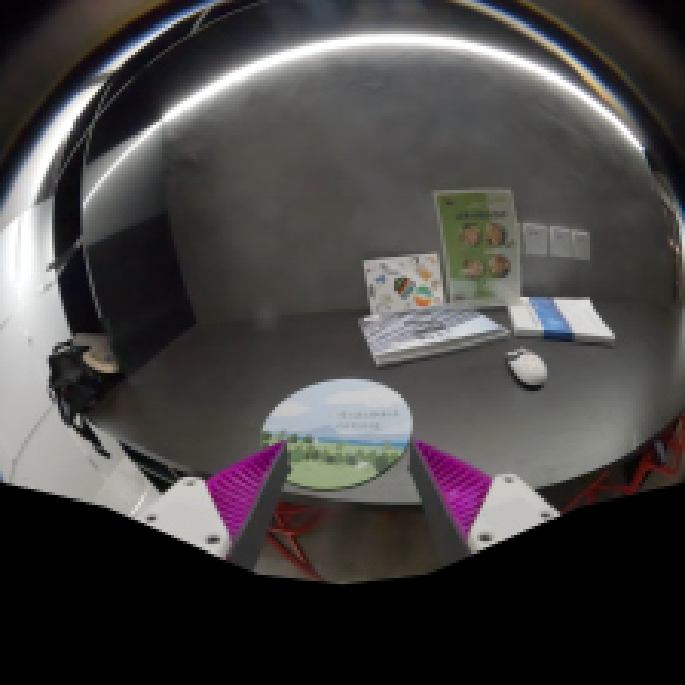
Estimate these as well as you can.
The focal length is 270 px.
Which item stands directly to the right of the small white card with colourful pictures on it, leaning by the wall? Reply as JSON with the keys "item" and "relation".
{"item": "green sign with four round pictures", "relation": "next to the white card"}
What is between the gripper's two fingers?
A round mat with a landscape picture
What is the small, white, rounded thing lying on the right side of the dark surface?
It is a white computer mouse.
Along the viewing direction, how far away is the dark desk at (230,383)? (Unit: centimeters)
About 52.5 cm.
